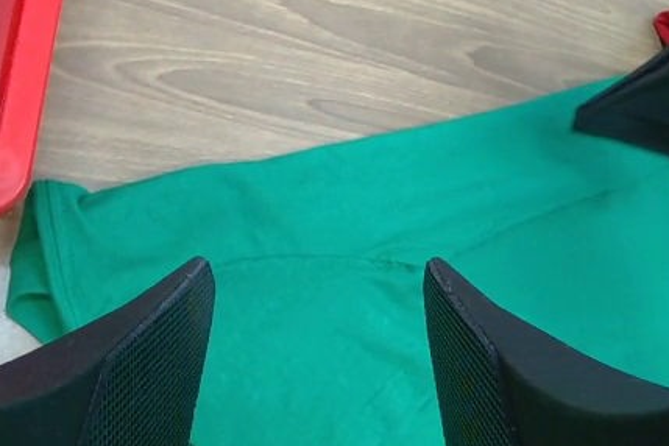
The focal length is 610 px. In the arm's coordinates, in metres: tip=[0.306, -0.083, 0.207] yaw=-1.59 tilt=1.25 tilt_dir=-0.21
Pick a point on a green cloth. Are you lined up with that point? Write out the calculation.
Green cloth: at (588, 234)
Where the gripper would land if lowered straight down: (143, 338)
Offset right in the image ≈ 0.341 m
Offset up in the image ≈ 0.097 m
Image right, in the arm's axes = (cos(yaw), sin(yaw)) = (cos(-1.59), sin(-1.59)) = (-0.019, -1.000)
Image up, in the arm's axes = (-sin(yaw), cos(yaw)) = (1.000, -0.019)
Move = offset right * image right + offset up * image up = 0.341 * (-0.019, -1.000) + 0.097 * (1.000, -0.019) = (0.091, -0.343) m
New position = tip + move = (0.306, -0.083) + (0.091, -0.343) = (0.397, -0.426) m
Distance to move = sqrt(0.091^2 + (-0.343)^2) = 0.355 m
Lined up (within 0.02 m)? 0.355 >= 0.02, so no
